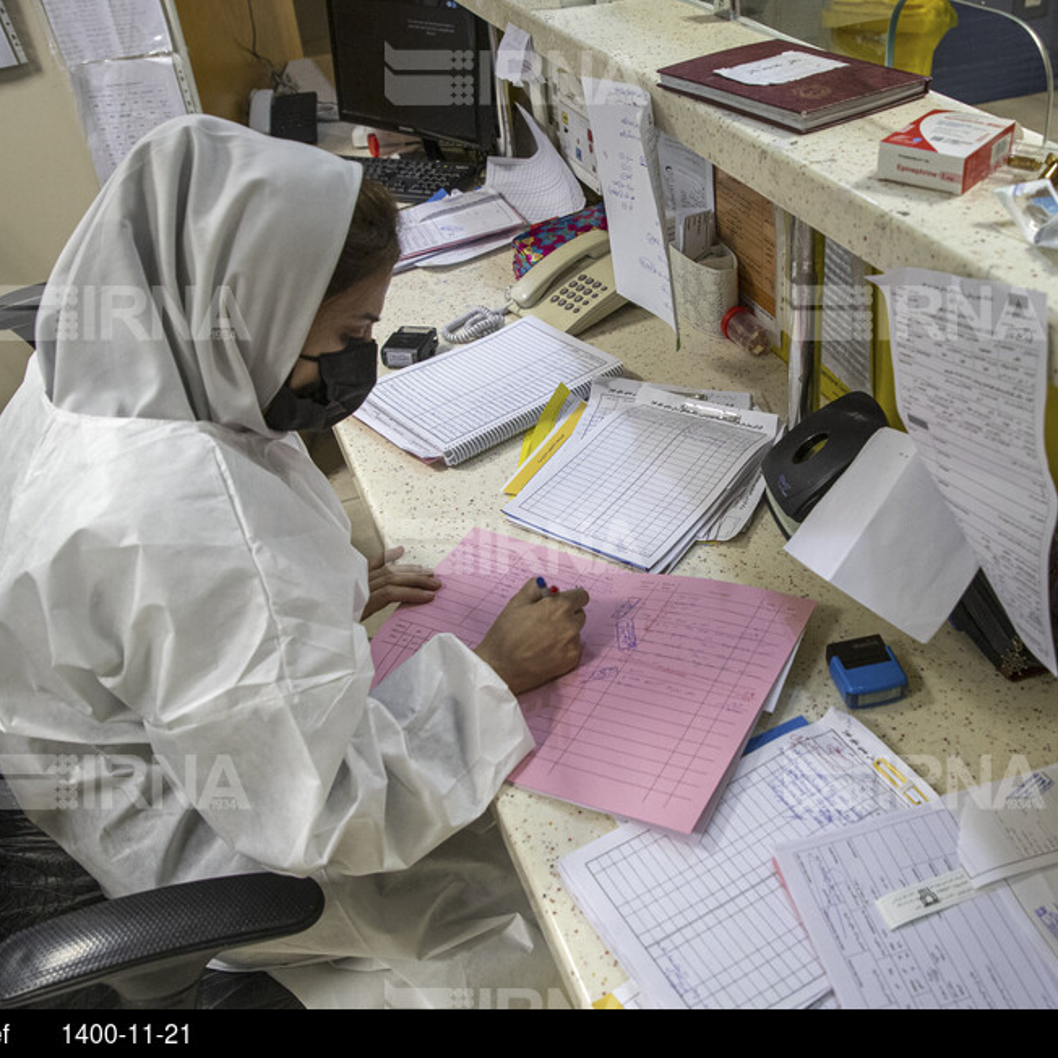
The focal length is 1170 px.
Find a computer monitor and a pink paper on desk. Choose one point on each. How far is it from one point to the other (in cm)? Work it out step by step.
Computer monitor: at (412, 67), depth ≈ 210.3 cm
Pink paper on desk: at (625, 675), depth ≈ 105.0 cm
Difference in the image plane ≈ 102.8 cm
Depth difference = 210.3 - 105.0 = 105.3 cm
Total distance = √(difference in the image plane² + depth difference²) = √(102.8² + 105.3²) = 147.2 cm
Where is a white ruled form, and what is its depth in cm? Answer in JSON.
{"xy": [982, 425], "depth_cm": 84.3}
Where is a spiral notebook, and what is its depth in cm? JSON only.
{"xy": [482, 390], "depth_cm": 145.2}
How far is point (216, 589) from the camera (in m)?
0.898
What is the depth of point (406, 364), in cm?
153.3
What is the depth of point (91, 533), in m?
0.887
